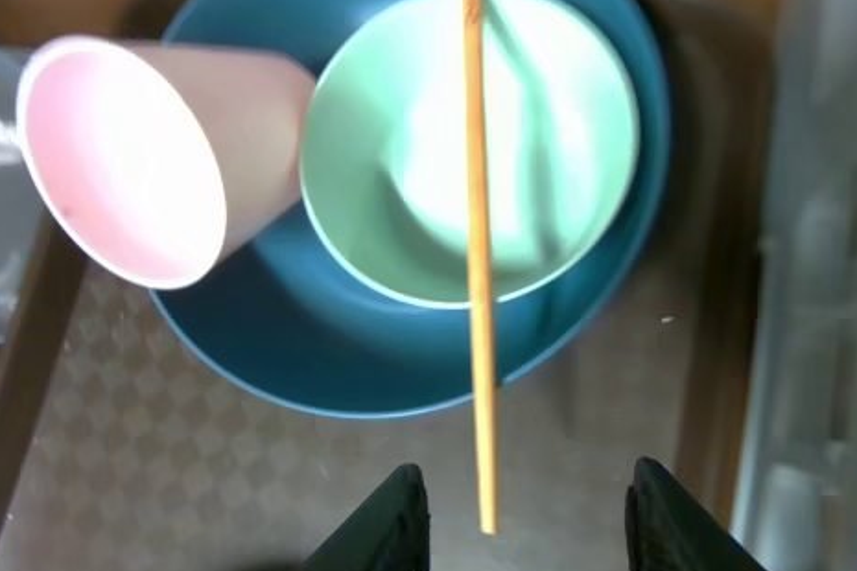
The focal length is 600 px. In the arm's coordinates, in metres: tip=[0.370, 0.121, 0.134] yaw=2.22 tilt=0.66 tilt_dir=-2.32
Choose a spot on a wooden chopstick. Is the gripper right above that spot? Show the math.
Wooden chopstick: at (478, 128)
Where the gripper would land: (566, 463)
Gap right in the image ≈ -0.024 m
Gap up in the image ≈ 0.110 m
Image right, in the arm's axes = (cos(yaw), sin(yaw)) = (cos(2.22), sin(2.22)) = (-0.605, 0.797)
Image up, in the arm's axes = (-sin(yaw), cos(yaw)) = (-0.797, -0.605)
Move = gap right * image right + gap up * image up = -0.024 * (-0.605, 0.797) + 0.110 * (-0.797, -0.605) = (-0.073, -0.086) m
Goal = tip + move = (0.370, 0.121) + (-0.073, -0.086) = (0.297, 0.035) m
Distance to move = sqrt((-0.073)^2 + (-0.086)^2) = 0.113 m
Lined up (within 0.02 m)? 0.113 >= 0.02, so no
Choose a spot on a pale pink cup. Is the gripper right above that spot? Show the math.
Pale pink cup: at (159, 124)
Where the gripper would land: (566, 463)
Gap right in the image ≈ -0.113 m
Gap up in the image ≈ 0.099 m
Image right, in the arm's axes = (cos(yaw), sin(yaw)) = (cos(2.22), sin(2.22)) = (-0.605, 0.797)
Image up, in the arm's axes = (-sin(yaw), cos(yaw)) = (-0.797, -0.605)
Move = gap right * image right + gap up * image up = -0.113 * (-0.605, 0.797) + 0.099 * (-0.797, -0.605) = (-0.011, -0.150) m
Goal = tip + move = (0.370, 0.121) + (-0.011, -0.150) = (0.359, -0.029) m
Distance to move = sqrt((-0.011)^2 + (-0.150)^2) = 0.150 m
Lined up (within 0.02 m)? 0.150 >= 0.02, so no
